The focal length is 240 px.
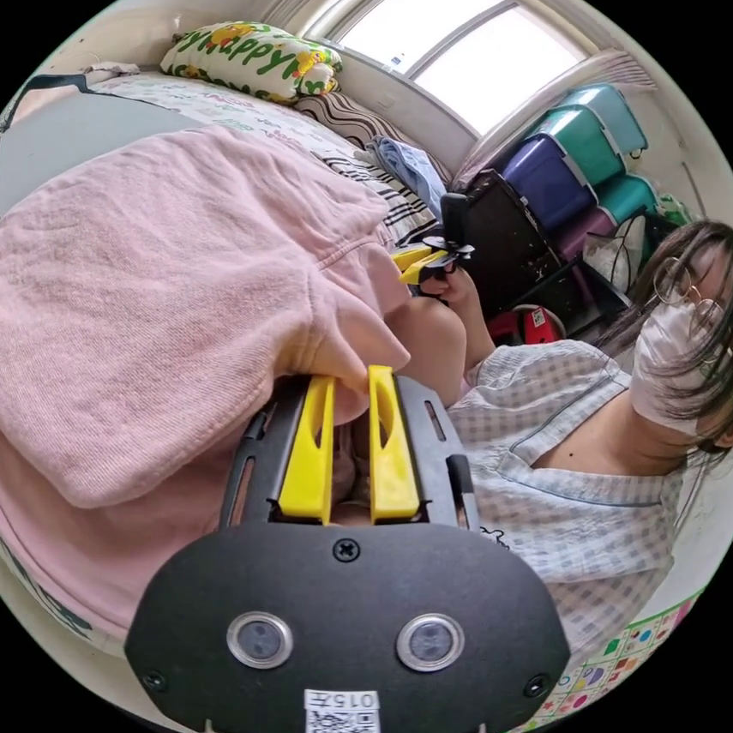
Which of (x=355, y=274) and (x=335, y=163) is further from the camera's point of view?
(x=335, y=163)

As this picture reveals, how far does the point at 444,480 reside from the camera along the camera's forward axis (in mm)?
69

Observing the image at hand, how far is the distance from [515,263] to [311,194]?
3.796 ft

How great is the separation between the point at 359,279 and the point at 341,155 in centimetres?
59.0

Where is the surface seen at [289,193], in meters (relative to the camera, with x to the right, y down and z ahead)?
(-0.078, -0.180, 0.202)

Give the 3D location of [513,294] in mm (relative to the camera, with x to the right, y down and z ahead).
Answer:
(779, -370, 1097)

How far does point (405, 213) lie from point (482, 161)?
0.946m

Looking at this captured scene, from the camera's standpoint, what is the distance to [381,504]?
63 millimetres

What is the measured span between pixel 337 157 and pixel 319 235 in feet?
1.754

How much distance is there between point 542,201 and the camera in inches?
30.61

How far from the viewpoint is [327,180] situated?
27.3 cm

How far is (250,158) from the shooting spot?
0.562 ft

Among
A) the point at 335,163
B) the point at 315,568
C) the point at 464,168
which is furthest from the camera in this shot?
the point at 464,168

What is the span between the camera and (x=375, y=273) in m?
0.306

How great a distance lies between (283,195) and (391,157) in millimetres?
759

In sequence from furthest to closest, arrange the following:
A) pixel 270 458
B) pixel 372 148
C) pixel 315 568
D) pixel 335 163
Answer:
pixel 372 148 > pixel 335 163 > pixel 270 458 > pixel 315 568

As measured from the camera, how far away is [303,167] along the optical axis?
244mm

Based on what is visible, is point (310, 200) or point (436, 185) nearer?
point (310, 200)

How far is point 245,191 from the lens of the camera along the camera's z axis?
0.512ft

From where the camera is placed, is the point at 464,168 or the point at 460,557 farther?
the point at 464,168

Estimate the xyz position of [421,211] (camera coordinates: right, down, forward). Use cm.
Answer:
(18.7, -50.7, 68.3)

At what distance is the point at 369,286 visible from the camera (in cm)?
28.6

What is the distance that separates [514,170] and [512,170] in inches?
1.32
